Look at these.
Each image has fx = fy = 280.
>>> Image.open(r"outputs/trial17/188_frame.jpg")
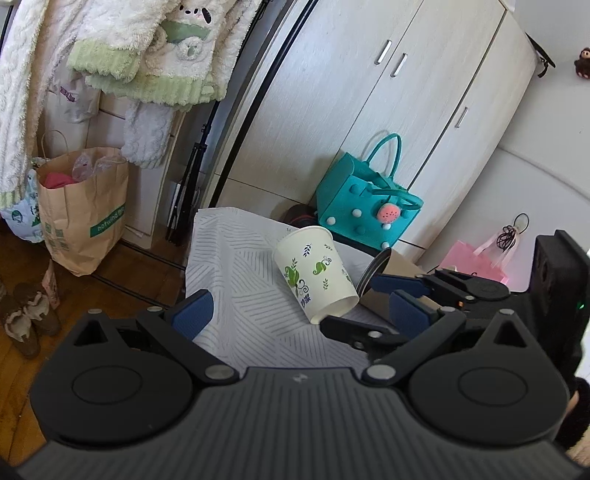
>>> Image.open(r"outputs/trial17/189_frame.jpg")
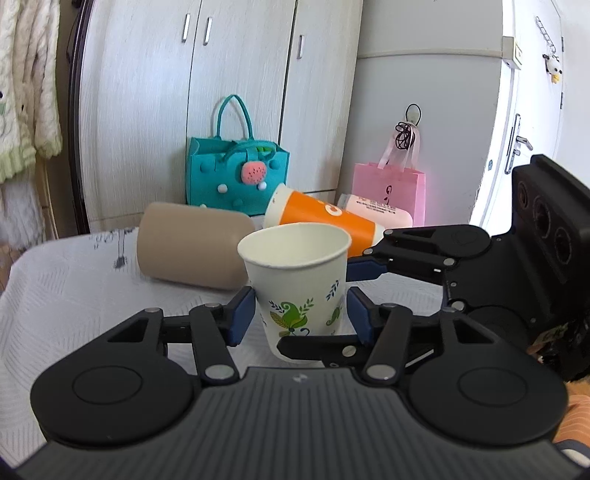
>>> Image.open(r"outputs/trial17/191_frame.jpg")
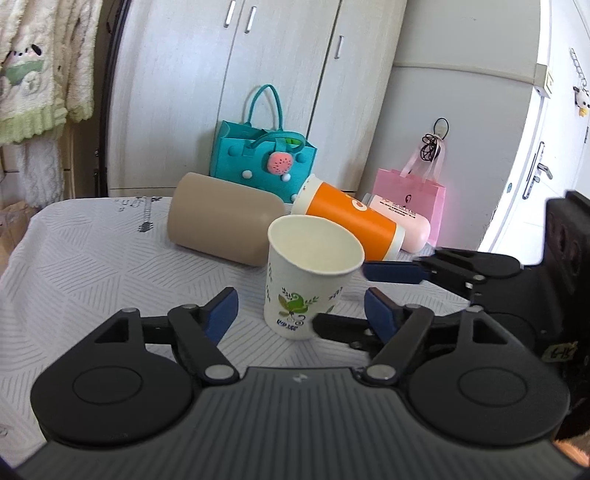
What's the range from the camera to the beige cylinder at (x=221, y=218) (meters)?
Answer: 0.240
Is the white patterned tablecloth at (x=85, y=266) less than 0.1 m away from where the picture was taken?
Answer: No
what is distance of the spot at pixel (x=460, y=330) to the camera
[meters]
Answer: 0.075
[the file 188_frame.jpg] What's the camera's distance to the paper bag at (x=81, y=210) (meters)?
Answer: 0.577
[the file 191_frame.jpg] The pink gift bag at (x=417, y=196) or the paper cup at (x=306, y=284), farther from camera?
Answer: pink gift bag
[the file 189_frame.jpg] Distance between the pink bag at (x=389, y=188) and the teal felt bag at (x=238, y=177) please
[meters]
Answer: 0.532
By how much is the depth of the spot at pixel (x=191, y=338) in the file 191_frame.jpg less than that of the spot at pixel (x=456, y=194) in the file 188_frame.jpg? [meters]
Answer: 1.027
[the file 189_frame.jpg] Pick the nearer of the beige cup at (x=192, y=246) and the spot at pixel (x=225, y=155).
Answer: beige cup at (x=192, y=246)
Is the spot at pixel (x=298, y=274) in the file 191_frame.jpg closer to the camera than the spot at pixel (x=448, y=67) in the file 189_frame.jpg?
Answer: Yes
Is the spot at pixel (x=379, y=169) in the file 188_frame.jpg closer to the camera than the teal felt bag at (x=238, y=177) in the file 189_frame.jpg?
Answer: No
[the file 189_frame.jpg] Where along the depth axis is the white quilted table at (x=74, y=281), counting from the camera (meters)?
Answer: 0.212
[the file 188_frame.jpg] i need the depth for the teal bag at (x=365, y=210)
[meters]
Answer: 0.796
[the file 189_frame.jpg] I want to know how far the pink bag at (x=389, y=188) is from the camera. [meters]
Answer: 0.944
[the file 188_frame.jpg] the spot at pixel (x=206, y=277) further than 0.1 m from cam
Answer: Yes
